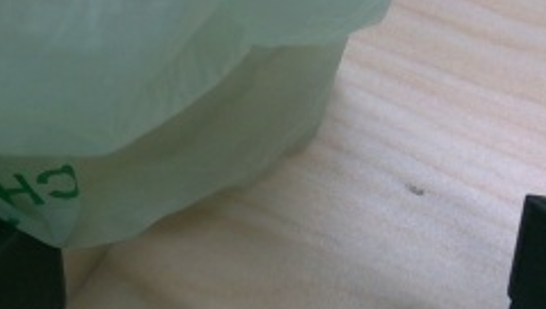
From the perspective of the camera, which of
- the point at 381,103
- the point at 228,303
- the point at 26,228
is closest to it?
the point at 26,228

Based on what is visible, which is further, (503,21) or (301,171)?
(503,21)

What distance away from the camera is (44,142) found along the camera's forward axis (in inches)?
2.64

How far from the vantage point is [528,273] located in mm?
87

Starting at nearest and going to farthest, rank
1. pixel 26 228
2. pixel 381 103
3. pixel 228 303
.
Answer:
1. pixel 26 228
2. pixel 228 303
3. pixel 381 103

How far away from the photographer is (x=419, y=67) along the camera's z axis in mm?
153

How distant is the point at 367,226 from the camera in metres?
0.13

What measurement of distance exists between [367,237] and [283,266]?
23 mm

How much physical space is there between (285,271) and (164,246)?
1.28 inches

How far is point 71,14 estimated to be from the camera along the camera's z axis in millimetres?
63

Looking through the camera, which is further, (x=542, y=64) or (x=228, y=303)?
(x=542, y=64)

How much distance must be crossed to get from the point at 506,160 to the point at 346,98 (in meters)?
0.05

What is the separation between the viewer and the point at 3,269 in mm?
65

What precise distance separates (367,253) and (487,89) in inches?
2.45

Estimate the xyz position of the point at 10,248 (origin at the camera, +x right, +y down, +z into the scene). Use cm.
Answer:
(-3.7, 1.3, 6.7)

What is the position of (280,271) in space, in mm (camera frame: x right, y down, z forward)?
(2, 30, 126)

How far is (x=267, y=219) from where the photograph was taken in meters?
0.13

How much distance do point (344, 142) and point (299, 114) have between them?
1.7 cm

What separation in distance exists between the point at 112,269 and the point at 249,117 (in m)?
0.05

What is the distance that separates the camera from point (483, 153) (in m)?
0.14

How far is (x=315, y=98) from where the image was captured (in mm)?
139

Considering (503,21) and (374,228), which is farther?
(503,21)

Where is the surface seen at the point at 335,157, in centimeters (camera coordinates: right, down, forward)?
(1.7, 0.1, 14.0)
